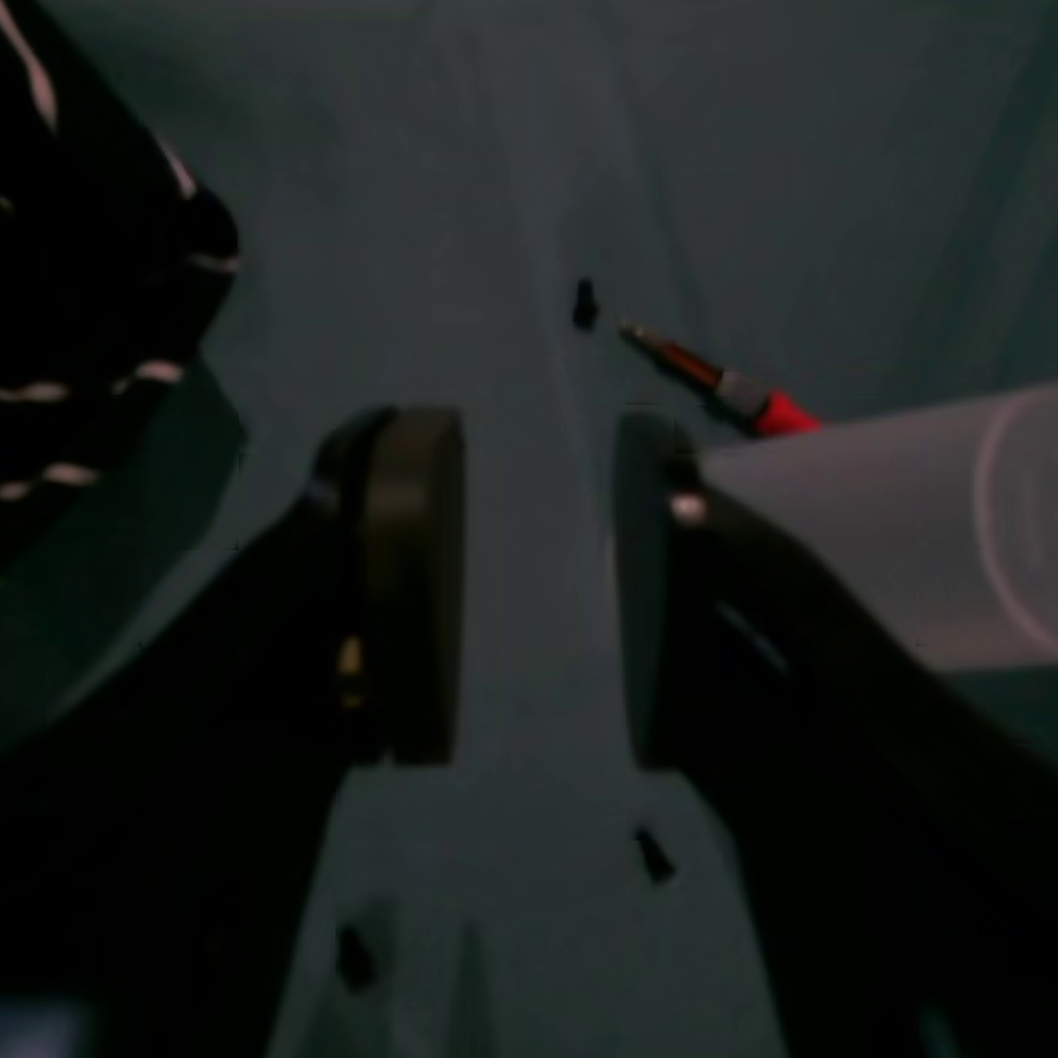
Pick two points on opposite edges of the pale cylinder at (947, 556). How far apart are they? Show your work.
True span ≈ 6.5 cm
Endpoints: (919, 409), (970, 671)
Span in the image = √((970 − 919)² + (671 − 409)²) = 267 px
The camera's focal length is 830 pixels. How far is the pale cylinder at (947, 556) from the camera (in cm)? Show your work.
Depth = focal length × true span ÷ span in the image = 830 × 6.5 ÷ 267 = 20.2 cm
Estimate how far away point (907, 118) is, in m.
0.394
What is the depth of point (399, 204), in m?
0.274
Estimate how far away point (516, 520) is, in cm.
27.1
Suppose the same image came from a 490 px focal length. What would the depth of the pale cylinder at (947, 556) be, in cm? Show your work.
Depth = focal length × true span ÷ span in the image = 490 × 6.5 ÷ 267 = 11.9 cm
